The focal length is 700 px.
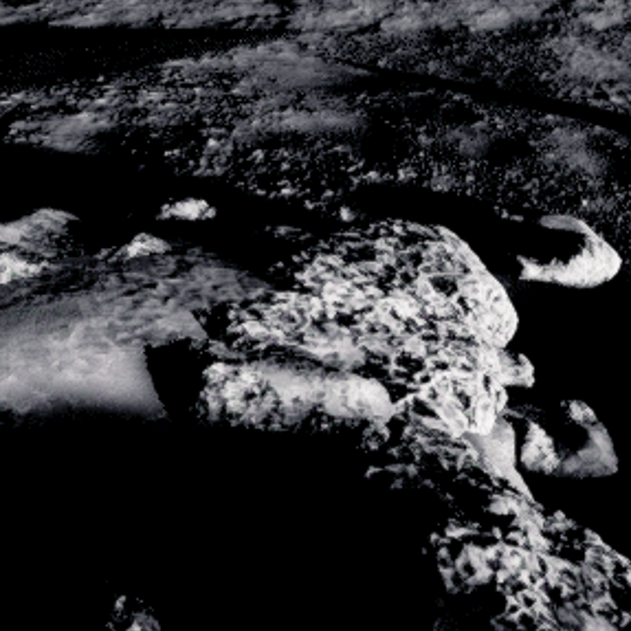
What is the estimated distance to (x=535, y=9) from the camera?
10.3 m

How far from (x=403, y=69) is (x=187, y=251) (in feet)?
18.9

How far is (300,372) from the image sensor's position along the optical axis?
88.2 inches

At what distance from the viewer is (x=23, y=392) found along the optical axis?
2.04 metres

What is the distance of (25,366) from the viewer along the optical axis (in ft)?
6.83

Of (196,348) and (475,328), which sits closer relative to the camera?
(196,348)

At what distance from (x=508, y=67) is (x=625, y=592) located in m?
7.55

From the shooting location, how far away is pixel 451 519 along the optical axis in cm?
167

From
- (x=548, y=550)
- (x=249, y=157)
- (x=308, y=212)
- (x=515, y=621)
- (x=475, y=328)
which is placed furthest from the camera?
(x=249, y=157)

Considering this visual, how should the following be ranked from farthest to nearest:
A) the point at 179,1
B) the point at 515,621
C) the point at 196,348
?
the point at 179,1 → the point at 196,348 → the point at 515,621

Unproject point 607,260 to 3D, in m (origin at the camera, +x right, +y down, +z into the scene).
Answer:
(1.78, -0.34, 4.07)

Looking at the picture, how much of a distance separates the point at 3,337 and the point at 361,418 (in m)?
1.06

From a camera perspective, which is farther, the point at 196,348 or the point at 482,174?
the point at 482,174

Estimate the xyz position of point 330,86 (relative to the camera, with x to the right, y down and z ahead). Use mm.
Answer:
(177, -2304, 6912)

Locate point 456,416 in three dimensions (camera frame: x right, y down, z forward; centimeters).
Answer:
(49, 33, 237)

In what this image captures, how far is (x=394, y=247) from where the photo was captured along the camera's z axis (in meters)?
3.29

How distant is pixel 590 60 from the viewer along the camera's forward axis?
852 cm

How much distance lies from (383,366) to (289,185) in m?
2.57

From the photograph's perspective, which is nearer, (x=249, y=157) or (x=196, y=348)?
(x=196, y=348)

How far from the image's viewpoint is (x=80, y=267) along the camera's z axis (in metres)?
2.52

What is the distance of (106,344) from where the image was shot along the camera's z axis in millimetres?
2184

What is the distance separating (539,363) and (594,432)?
676 mm

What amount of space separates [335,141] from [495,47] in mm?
4374
